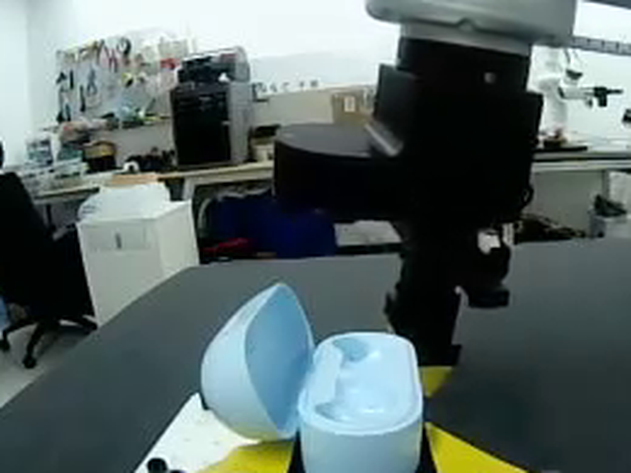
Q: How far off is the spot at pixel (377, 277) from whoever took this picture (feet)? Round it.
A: 2 feet
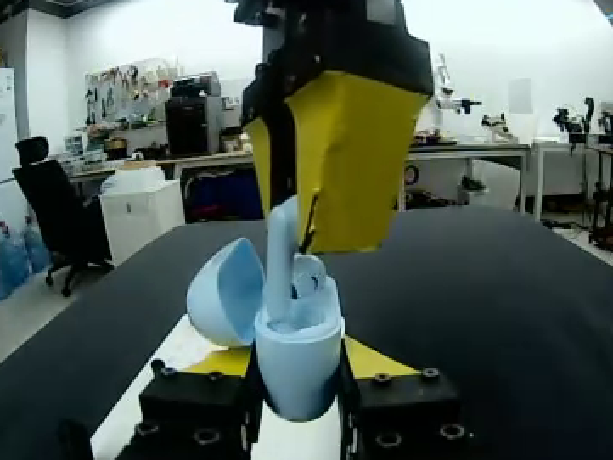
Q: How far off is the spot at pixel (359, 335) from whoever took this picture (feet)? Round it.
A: 1 foot
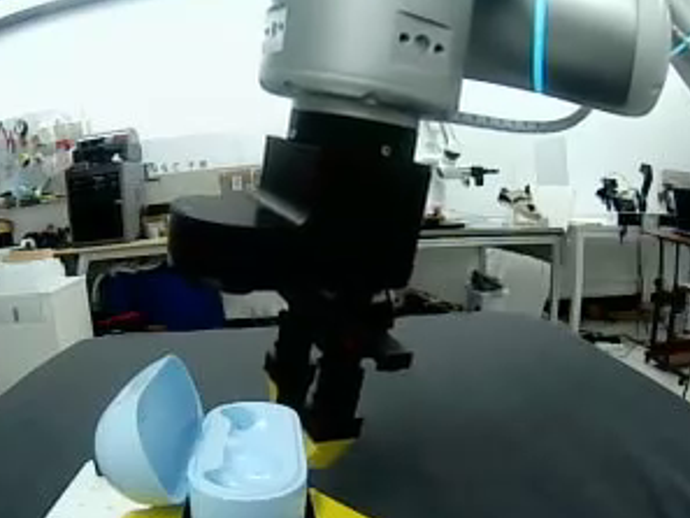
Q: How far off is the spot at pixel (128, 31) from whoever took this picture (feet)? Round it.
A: 9 feet
